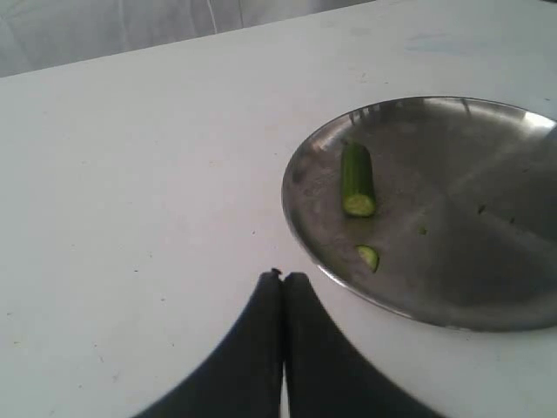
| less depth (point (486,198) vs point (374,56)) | Point (486,198) |
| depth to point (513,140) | 377 millimetres |
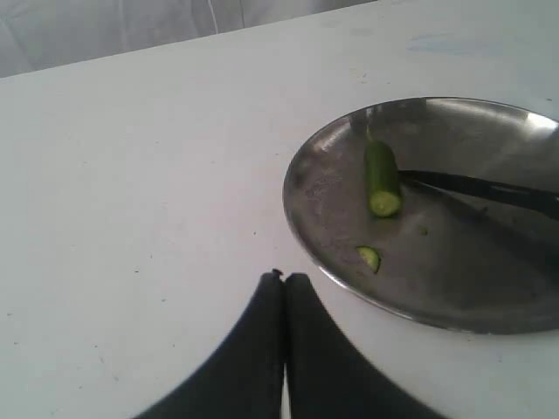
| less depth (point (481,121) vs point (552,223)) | Point (552,223) |
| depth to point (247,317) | 91 millimetres |
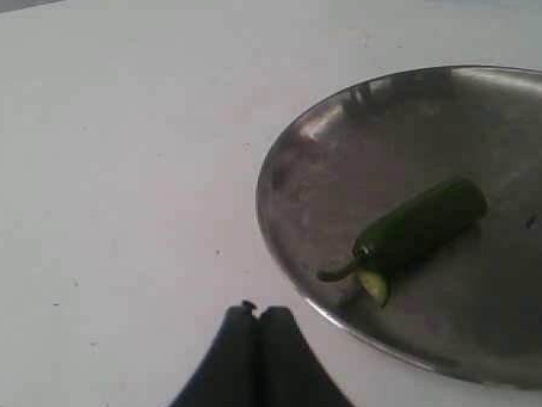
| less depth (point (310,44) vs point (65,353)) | Point (65,353) |
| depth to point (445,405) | 251 millimetres |
